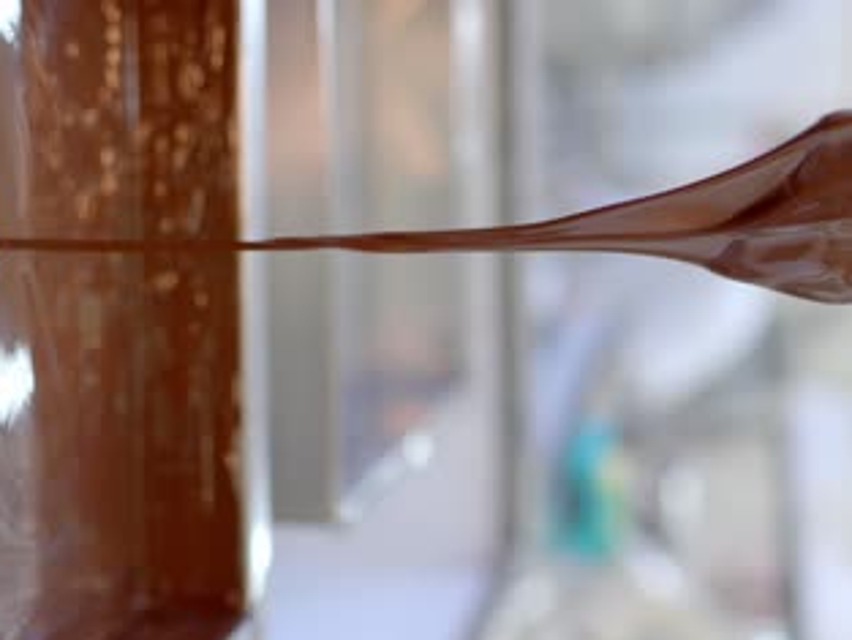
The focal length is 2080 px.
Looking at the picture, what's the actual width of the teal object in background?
0.05 m or so.
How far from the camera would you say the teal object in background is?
The camera is 1.64 m from the teal object in background.
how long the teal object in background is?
Estimated 0.11 m.
